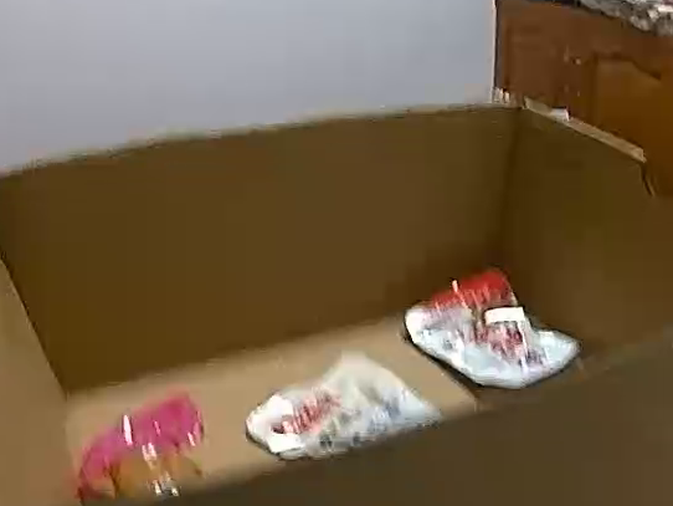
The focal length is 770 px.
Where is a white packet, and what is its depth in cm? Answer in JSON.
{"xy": [335, 410], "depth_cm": 37.0}
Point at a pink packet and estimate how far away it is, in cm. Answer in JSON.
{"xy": [143, 441], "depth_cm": 31.2}
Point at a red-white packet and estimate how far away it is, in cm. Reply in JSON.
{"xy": [491, 336], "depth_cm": 41.5}
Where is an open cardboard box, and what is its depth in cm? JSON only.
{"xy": [615, 448], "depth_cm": 21.8}
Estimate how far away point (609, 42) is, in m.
1.782
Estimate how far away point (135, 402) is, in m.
0.386
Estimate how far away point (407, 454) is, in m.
0.177
